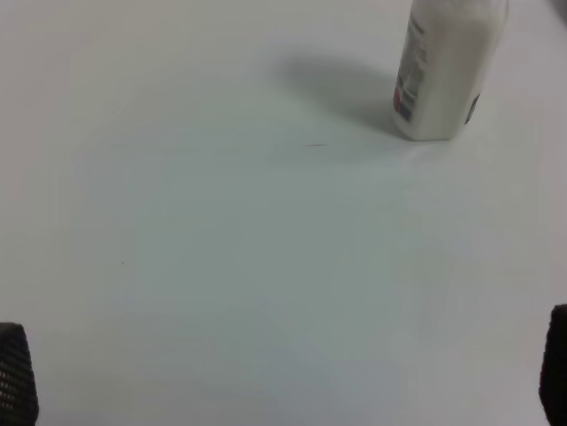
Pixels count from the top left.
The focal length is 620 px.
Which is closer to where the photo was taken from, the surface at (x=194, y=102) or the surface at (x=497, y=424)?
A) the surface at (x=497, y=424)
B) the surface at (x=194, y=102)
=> A
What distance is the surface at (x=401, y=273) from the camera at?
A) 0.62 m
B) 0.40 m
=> B
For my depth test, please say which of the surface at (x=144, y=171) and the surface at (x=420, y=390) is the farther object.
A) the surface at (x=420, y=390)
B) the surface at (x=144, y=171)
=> B
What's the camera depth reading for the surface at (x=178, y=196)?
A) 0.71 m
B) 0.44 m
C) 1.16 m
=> B
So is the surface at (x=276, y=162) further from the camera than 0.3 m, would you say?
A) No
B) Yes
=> B
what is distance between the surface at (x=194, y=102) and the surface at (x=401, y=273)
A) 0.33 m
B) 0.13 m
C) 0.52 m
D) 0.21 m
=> D
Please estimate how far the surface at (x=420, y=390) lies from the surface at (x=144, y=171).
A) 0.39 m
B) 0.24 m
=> B
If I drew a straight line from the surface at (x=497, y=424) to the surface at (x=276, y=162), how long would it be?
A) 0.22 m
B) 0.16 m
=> A
